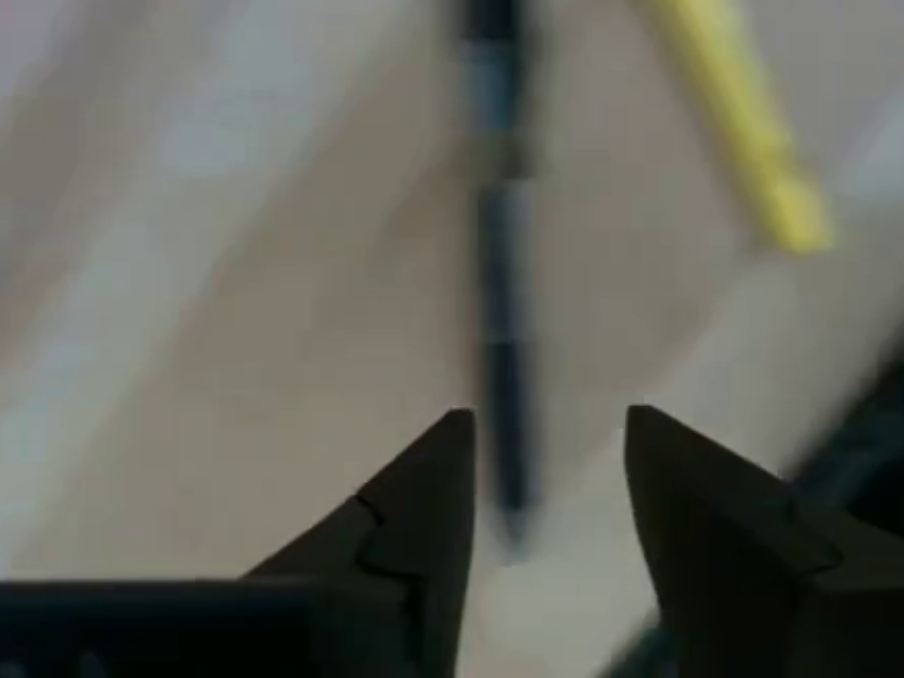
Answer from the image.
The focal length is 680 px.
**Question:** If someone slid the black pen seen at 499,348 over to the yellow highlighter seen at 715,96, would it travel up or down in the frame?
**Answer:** Up

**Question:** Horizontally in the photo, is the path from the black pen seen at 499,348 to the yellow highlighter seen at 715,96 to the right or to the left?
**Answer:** Right

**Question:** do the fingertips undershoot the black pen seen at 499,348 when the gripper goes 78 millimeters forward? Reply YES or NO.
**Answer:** NO

